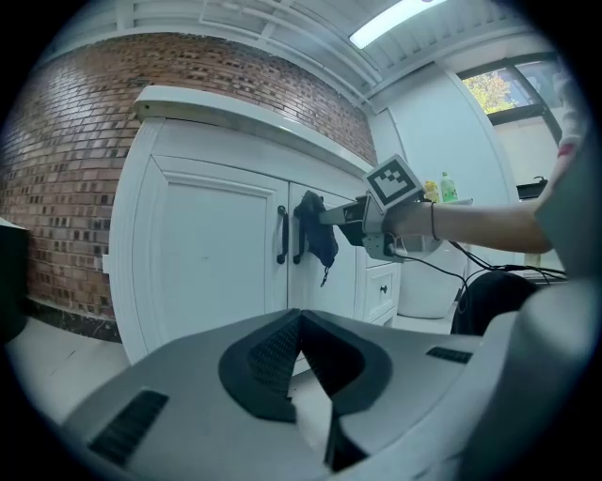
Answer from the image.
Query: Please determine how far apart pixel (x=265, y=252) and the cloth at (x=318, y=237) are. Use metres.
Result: ~0.121 metres
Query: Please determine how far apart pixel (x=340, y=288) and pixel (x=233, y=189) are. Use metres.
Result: ~0.402 metres
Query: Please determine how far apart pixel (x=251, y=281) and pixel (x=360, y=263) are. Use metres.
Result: ~0.369 metres
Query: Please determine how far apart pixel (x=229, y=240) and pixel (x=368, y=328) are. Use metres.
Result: ~0.276 metres
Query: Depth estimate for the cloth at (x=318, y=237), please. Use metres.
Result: It's roughly 0.296 metres from the lens.
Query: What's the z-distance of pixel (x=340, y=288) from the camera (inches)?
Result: Roughly 16.6 inches from the viewpoint.
